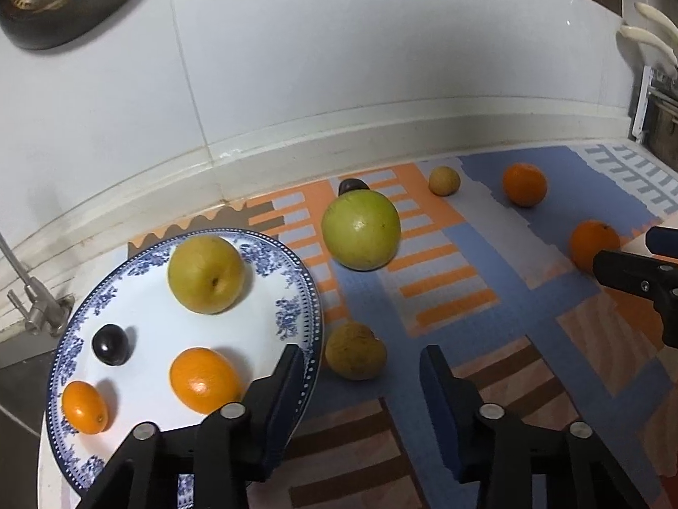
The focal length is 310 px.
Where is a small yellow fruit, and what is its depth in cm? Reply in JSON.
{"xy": [445, 181], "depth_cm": 24.7}
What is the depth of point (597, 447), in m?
0.053
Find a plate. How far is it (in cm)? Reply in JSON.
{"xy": [276, 312], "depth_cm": 17.0}
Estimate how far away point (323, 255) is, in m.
0.214
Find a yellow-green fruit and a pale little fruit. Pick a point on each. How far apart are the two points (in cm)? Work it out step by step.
Yellow-green fruit: at (206, 268), depth ≈ 15.6 cm
Pale little fruit: at (355, 353), depth ≈ 13.4 cm
Gap in the image plane ≈ 9.0 cm
Depth gap = 15.6 − 13.4 = 2.2 cm
Straight-line distance = √(gap in the image plane² + depth gap²) = √(9.0² + 2.2²) = 9.3 cm
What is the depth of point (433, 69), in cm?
27.3
